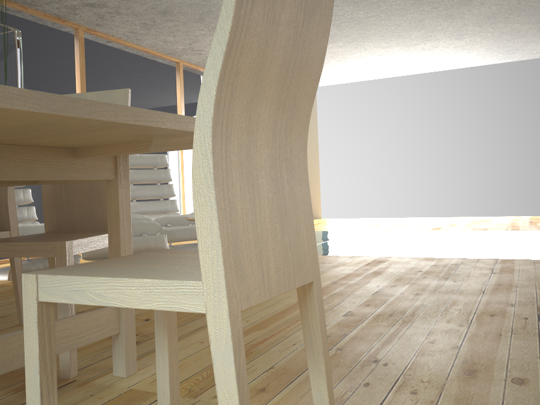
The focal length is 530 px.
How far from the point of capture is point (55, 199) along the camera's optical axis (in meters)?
2.15

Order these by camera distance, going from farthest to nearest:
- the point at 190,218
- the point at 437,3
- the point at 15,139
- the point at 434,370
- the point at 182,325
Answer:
the point at 437,3 → the point at 190,218 → the point at 182,325 → the point at 434,370 → the point at 15,139

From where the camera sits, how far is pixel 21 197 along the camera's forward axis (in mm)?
4394

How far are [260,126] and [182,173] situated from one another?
6609 millimetres

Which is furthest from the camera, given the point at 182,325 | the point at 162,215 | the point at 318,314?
the point at 162,215

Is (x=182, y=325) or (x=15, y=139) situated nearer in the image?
(x=15, y=139)

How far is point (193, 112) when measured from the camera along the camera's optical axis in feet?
25.4

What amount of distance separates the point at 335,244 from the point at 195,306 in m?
4.61

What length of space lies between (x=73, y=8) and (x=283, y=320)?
423 centimetres

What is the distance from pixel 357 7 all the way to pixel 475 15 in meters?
1.47

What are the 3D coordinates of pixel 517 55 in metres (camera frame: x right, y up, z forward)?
(3.73, 2.22, 8.02)

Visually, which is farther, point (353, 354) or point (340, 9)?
point (340, 9)

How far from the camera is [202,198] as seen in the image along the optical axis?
826mm

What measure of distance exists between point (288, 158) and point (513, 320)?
1625mm

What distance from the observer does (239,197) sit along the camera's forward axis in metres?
0.88

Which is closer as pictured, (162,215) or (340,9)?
(162,215)

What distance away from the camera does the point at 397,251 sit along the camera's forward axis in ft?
15.1

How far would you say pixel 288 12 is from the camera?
0.93 m

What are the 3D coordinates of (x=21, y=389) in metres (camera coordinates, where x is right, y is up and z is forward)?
(-0.76, -0.57, 1.64)

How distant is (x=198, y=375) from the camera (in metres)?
1.70

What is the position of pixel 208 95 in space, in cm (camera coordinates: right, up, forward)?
(-9, 16, 81)

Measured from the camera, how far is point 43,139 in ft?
4.22

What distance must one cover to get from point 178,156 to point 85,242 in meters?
5.63
